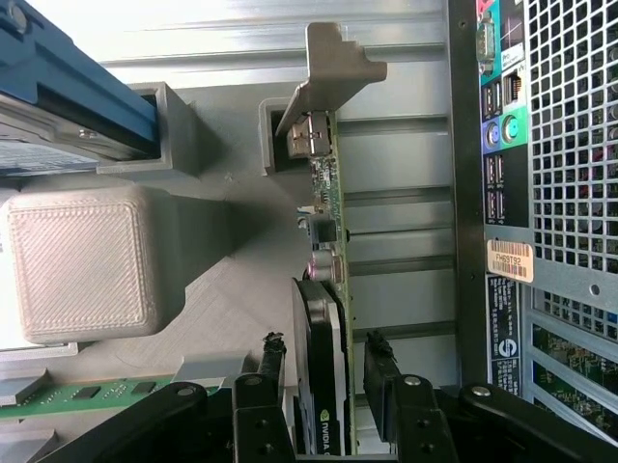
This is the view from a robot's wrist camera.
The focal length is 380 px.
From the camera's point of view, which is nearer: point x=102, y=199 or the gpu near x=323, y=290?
Point x=102, y=199.
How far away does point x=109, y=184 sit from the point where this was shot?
199 mm.
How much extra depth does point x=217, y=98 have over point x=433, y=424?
122 mm.
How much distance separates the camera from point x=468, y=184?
200 mm.
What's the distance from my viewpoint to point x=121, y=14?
202 mm.
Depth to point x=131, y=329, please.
69 mm.
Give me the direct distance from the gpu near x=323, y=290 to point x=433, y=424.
72 mm.
